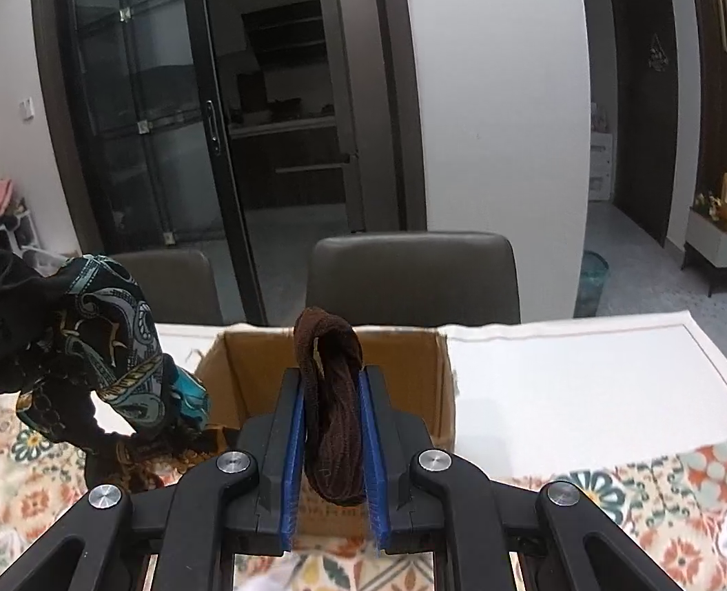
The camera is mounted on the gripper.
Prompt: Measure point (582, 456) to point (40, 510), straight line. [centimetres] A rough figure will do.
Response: 65 cm

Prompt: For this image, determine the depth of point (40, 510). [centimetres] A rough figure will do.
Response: 36 cm

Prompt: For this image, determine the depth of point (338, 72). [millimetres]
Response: 1460 mm

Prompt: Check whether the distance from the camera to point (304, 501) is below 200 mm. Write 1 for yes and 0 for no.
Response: 0

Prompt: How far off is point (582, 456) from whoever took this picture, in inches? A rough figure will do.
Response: 16 in

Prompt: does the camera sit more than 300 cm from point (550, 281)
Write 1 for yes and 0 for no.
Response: 0

